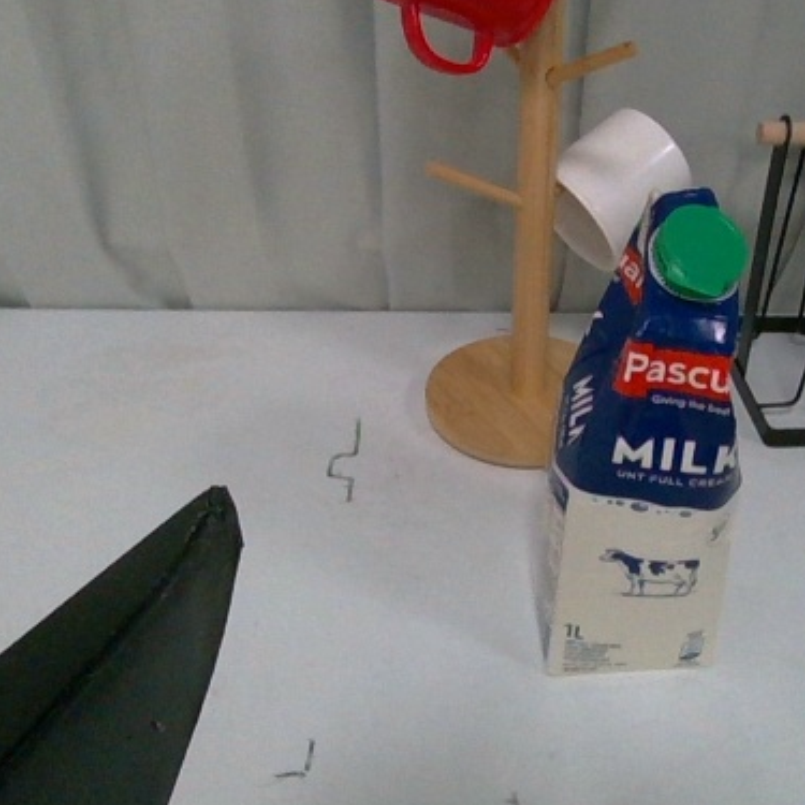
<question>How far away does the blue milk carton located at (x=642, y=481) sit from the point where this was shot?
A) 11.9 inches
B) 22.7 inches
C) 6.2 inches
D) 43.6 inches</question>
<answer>A) 11.9 inches</answer>
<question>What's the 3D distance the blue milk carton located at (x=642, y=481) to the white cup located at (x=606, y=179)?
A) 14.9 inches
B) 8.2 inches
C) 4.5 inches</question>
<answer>B) 8.2 inches</answer>
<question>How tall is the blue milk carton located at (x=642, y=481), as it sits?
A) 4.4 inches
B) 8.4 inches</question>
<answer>B) 8.4 inches</answer>
